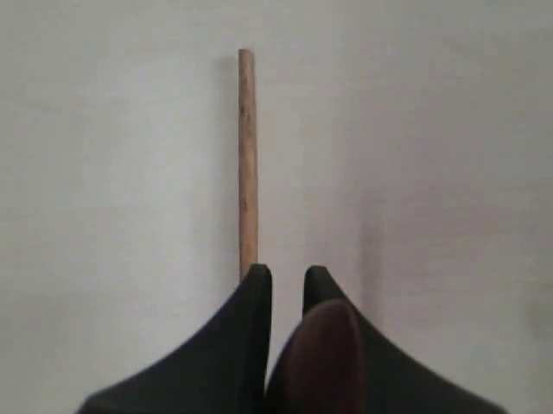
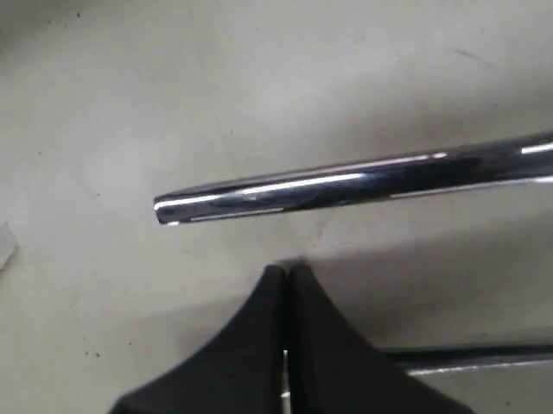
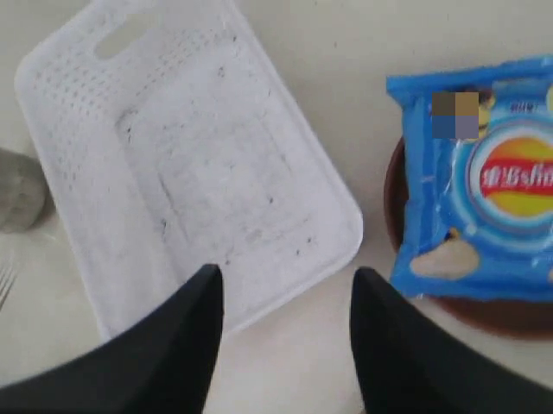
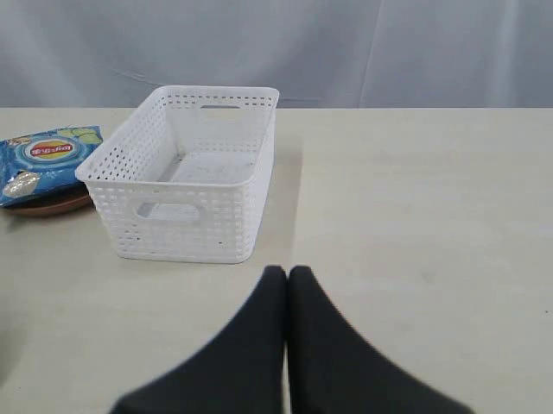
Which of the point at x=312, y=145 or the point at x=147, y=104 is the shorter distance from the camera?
the point at x=147, y=104
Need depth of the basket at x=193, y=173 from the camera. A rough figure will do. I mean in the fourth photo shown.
around 51 centimeters
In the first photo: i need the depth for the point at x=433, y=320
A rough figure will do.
around 17 centimeters
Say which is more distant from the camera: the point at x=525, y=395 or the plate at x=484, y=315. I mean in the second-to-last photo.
the plate at x=484, y=315
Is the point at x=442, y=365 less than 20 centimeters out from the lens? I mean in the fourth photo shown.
no
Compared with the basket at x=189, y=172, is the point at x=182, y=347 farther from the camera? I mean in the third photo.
no
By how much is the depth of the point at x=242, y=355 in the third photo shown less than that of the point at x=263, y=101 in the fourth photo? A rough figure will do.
22 centimeters
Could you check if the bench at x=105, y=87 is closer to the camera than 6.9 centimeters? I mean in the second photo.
no
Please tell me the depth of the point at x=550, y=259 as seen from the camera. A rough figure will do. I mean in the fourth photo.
around 38 centimeters
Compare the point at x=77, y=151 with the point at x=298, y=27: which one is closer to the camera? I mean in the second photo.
the point at x=298, y=27
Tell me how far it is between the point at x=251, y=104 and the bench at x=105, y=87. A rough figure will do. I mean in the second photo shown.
around 5 centimeters
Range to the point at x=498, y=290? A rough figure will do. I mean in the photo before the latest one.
around 23 centimeters
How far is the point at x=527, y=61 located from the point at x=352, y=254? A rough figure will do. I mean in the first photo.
around 10 centimeters
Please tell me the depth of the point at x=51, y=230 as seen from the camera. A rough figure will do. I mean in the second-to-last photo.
around 36 centimeters
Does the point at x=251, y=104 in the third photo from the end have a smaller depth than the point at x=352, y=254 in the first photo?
yes
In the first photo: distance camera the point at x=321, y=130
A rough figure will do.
around 17 centimeters
